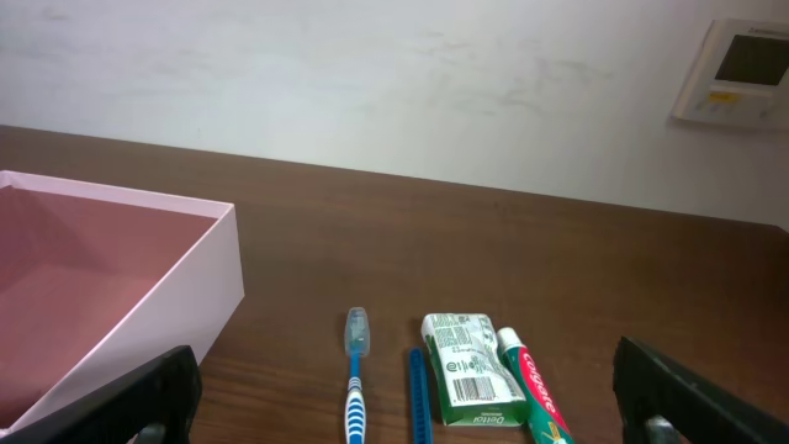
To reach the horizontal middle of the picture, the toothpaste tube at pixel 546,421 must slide left.
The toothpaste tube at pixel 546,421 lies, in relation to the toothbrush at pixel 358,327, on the right side of it in the image.
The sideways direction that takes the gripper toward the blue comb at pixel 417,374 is right.
